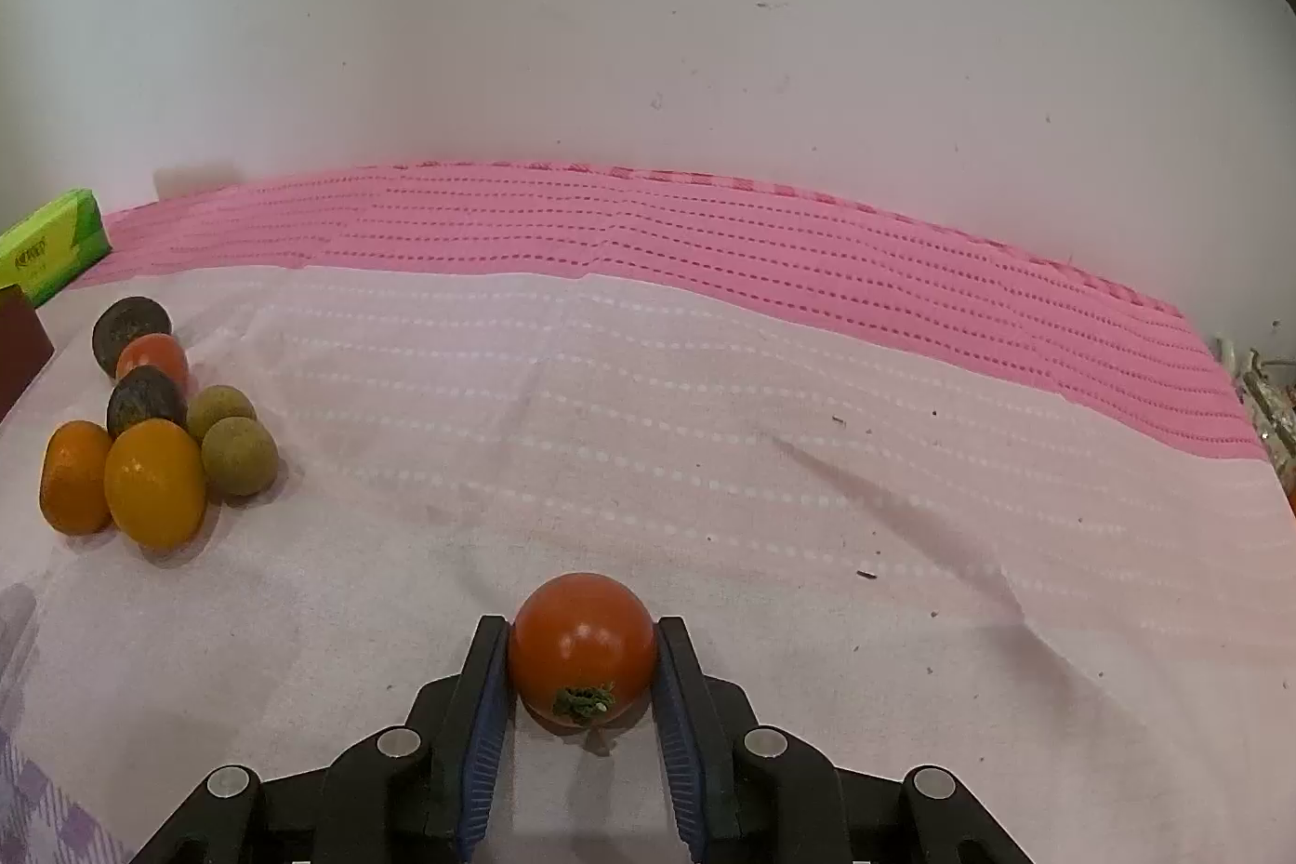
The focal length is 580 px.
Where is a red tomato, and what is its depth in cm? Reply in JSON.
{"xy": [583, 651], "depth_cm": 10.2}
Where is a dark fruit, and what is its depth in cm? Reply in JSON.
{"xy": [144, 395], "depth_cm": 15.3}
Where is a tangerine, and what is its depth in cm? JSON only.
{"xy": [154, 471], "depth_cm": 13.0}
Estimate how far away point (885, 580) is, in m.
0.138
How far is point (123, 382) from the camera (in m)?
0.153
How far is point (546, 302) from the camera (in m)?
0.221
